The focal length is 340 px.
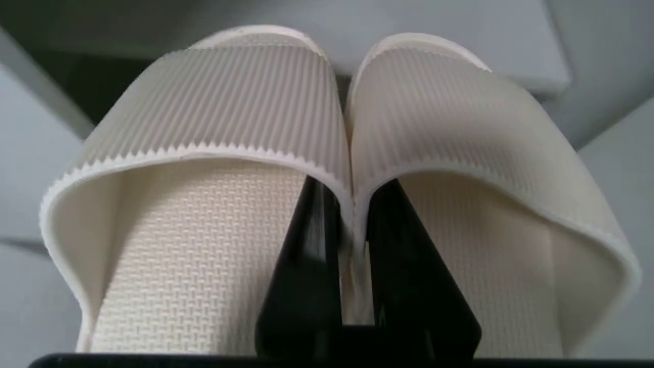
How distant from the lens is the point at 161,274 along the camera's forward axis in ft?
0.416

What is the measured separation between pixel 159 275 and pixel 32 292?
561 millimetres

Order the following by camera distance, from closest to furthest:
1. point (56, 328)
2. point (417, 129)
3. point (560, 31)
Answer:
1. point (417, 129)
2. point (560, 31)
3. point (56, 328)

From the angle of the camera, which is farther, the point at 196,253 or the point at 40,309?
the point at 40,309

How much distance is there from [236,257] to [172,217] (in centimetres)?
3.6

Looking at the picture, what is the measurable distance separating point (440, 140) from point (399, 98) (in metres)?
0.029

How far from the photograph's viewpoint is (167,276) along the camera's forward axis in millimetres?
126

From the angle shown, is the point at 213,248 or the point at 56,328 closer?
the point at 213,248

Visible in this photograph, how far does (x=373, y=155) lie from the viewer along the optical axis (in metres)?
0.102

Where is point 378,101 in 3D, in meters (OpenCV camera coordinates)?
(0.020, -0.031, 0.126)

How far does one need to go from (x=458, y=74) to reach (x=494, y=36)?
0.403ft

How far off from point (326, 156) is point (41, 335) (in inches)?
24.19

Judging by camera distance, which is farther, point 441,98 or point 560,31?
point 560,31

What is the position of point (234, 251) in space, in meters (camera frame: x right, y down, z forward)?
(-0.033, 0.025, 0.121)

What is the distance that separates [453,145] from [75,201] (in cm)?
12.4

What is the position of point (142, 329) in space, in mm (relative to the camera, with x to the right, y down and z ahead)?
(-64, 51, 116)

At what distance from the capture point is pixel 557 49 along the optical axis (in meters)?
0.221

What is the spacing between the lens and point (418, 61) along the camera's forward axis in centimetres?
14.4

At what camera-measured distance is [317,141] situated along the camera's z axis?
0.100 meters

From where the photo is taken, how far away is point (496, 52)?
8.69 inches

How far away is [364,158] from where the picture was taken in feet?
0.337

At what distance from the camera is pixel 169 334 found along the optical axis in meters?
0.112

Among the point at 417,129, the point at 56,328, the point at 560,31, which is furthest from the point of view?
the point at 56,328
